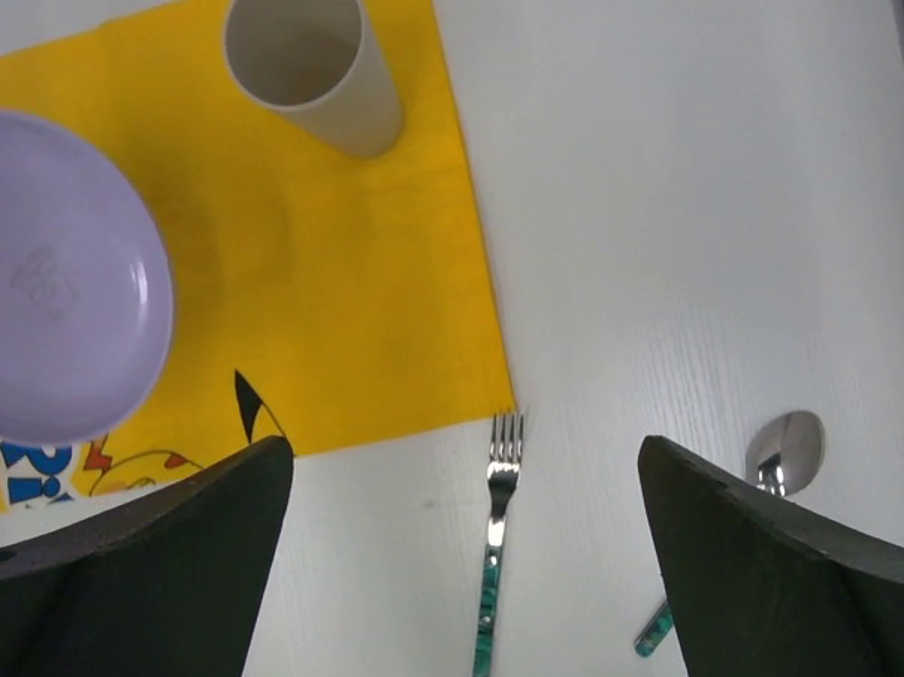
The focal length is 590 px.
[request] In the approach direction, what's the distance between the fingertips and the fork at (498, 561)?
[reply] Measured along the approach axis, the fingertips are short of the fork at (498, 561) by 8.8 cm.
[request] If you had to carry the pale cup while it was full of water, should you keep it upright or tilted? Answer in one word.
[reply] Upright
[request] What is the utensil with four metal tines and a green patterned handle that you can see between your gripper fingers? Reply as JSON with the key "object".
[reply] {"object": "fork"}
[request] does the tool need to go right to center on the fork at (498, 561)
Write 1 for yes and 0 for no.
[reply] 1
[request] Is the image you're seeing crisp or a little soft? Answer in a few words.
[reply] A little soft
